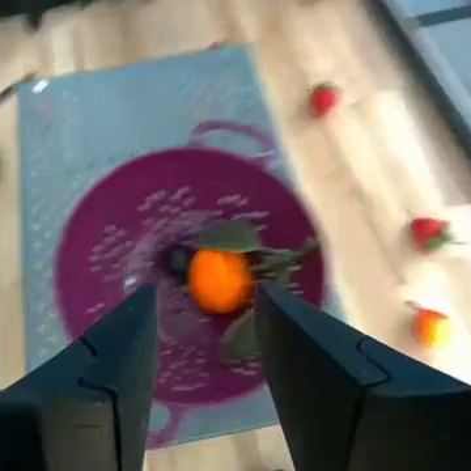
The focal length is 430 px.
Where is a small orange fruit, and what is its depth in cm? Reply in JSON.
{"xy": [220, 279], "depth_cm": 25.4}
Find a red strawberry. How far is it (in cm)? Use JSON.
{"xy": [429, 229], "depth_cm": 42.4}
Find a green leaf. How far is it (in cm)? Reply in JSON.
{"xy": [232, 236], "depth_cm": 27.2}
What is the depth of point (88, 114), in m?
0.377
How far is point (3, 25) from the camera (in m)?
0.621
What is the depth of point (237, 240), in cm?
27.0
